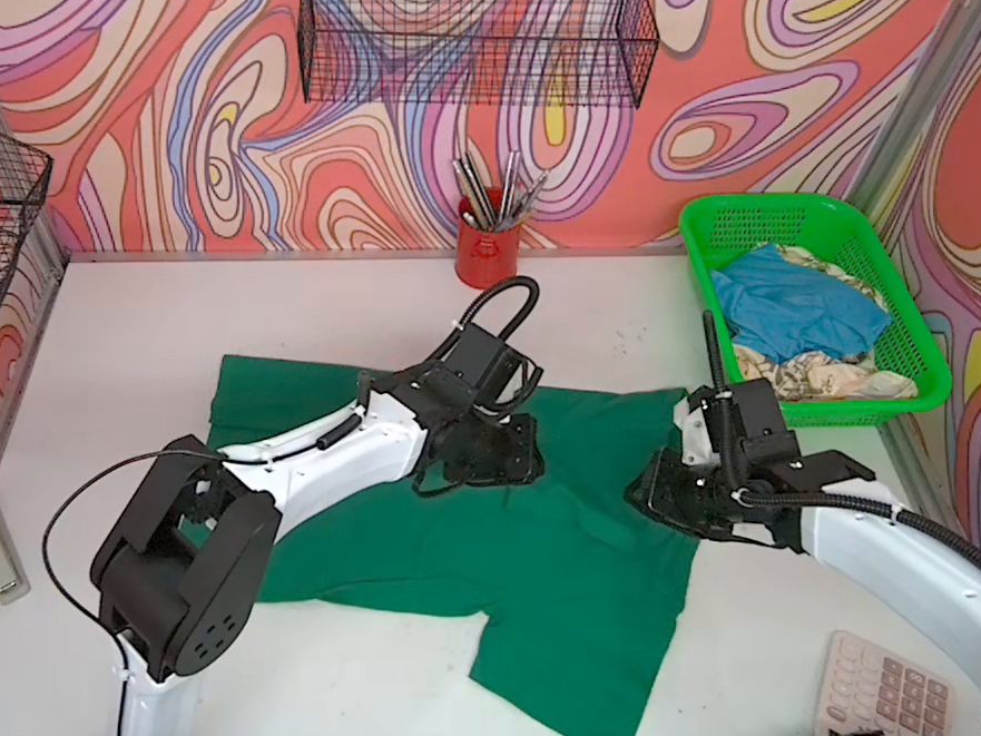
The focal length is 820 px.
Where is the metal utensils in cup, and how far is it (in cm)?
(491, 208), 117.6 cm
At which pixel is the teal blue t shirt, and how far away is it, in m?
(775, 305), 1.110 m
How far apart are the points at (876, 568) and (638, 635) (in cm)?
35.2
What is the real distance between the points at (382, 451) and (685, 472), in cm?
34.2
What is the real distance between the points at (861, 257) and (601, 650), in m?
0.684
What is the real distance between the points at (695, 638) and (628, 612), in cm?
7.5
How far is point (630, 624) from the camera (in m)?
0.875
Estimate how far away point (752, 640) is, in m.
0.868
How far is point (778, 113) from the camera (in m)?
1.114
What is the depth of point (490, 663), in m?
0.852
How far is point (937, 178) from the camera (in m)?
1.061
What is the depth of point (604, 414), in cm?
104.7
